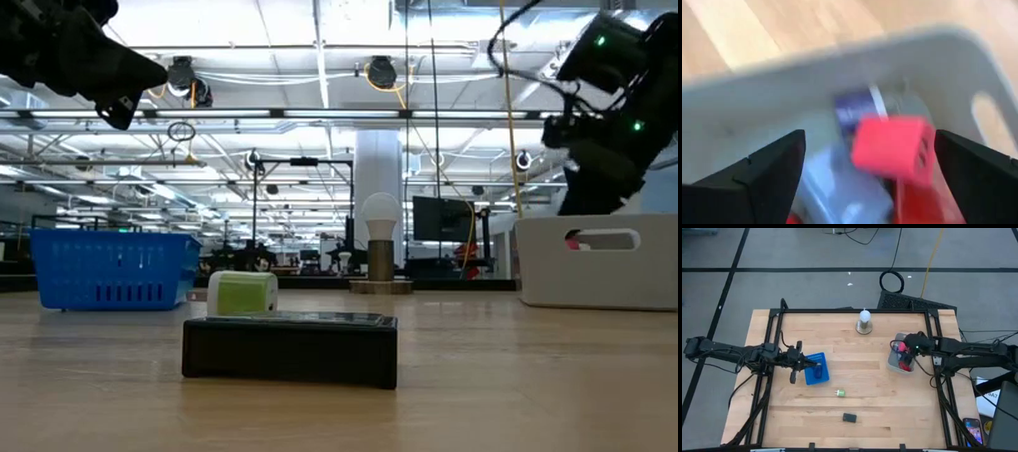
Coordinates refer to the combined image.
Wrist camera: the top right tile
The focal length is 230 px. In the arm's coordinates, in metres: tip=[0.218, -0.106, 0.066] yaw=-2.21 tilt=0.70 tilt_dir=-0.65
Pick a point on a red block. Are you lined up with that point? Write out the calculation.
Red block: pixel (892, 148)
Going straight down, the gripper lands at: (866, 144)
Gap right in the image ≈ 0.013 m
Gap up in the image ≈ -0.003 m
Image right, in the arm's axes = (cos(yaw), sin(yaw)) = (cos(-2.21), sin(-2.21)) = (-0.597, -0.803)
Image up, in the arm's axes = (-sin(yaw), cos(yaw)) = (0.803, -0.597)
Move = gap right × image right + gap up × image up = 0.013 × (-0.597, -0.803) + (-0.003) × (0.803, -0.597) = (-0.010, -0.009) m
Target = tip + move = (0.218, -0.106) + (-0.010, -0.009) = (0.208, -0.115) m
Length of the move = √((-0.010)² + (-0.009)²) = 0.013 m
Lined up (within 0.02 m)? 0.013 < 0.02, so yes
